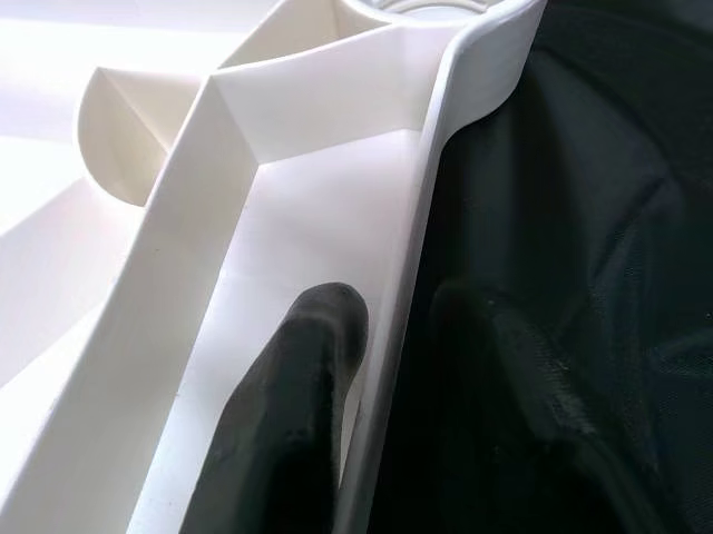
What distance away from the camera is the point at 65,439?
0.088m

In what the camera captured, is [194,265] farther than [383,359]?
Yes

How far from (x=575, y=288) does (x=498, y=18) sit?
0.240ft

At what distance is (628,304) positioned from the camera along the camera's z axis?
0.346ft

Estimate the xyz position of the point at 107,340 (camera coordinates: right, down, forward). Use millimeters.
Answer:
(-56, 16, 99)

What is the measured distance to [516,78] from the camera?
0.482 feet

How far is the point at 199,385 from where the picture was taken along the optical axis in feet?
0.398

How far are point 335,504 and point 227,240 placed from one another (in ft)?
0.321

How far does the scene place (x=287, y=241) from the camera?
5.53 inches

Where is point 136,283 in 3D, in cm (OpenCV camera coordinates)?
(-5.3, 0.4, 10.6)

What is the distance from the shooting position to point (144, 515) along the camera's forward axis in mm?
106

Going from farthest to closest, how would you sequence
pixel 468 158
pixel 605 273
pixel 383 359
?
pixel 468 158 → pixel 605 273 → pixel 383 359

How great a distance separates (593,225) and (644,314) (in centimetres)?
2.8

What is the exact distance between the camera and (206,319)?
13.4 centimetres

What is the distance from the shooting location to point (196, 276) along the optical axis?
127 millimetres

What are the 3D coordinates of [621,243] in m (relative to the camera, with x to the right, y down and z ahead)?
(0.067, -0.006, 0.115)

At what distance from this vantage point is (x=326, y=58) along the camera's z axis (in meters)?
0.129

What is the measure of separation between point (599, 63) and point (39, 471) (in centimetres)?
19.0

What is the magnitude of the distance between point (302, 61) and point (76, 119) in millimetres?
77

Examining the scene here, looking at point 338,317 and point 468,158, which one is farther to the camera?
point 468,158

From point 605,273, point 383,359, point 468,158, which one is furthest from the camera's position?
point 468,158

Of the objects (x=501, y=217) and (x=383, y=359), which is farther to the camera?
(x=501, y=217)
